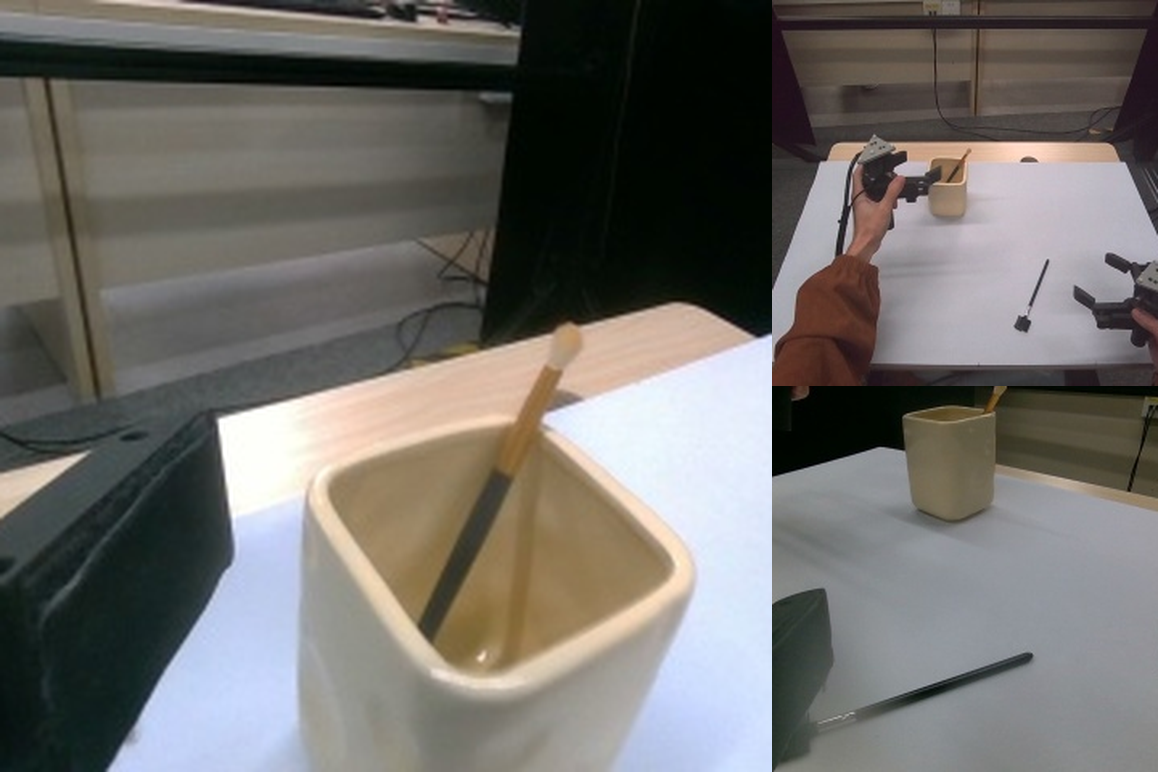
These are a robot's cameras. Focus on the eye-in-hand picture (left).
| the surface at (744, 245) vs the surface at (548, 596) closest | the surface at (548, 596) |
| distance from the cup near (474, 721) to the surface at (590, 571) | 81 millimeters |
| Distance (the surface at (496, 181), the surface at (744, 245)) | 755 millimeters |
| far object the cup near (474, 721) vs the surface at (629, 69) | the surface at (629, 69) |
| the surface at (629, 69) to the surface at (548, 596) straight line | 1272 millimeters |
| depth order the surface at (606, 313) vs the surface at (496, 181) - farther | the surface at (496, 181) |
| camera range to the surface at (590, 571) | 204 millimeters |
